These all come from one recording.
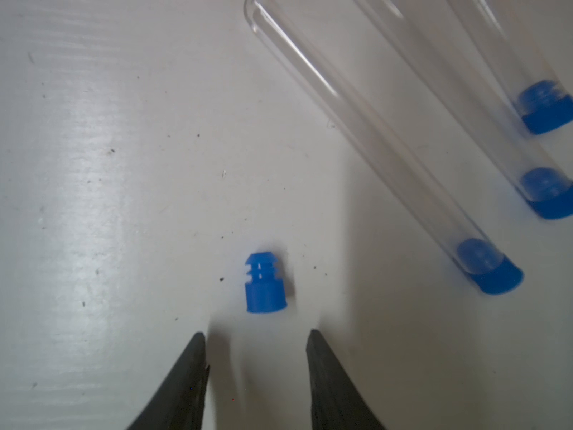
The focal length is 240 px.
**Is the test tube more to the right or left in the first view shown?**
Right

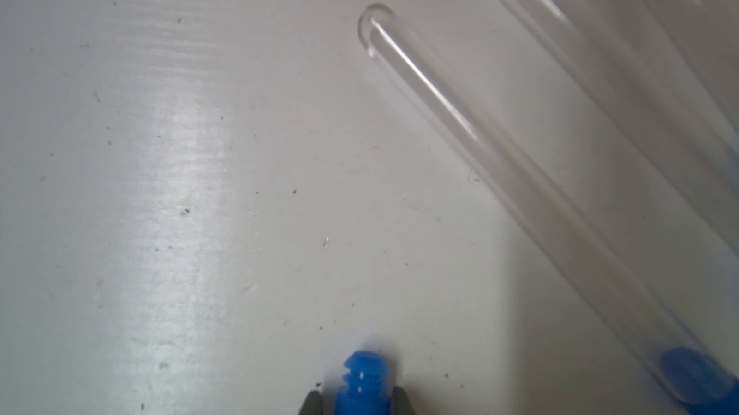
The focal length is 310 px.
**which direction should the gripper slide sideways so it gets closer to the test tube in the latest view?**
Right

